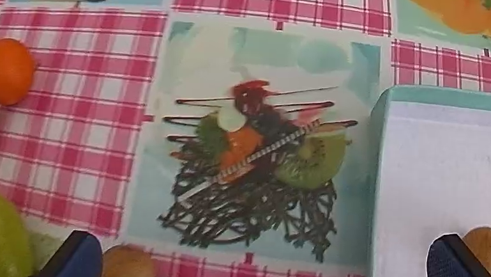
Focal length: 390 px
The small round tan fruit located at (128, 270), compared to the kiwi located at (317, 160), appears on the left side in the image.
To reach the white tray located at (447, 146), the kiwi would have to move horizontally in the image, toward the right.
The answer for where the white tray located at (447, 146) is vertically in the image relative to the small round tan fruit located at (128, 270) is up.
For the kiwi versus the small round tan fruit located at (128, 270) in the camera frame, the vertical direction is up.
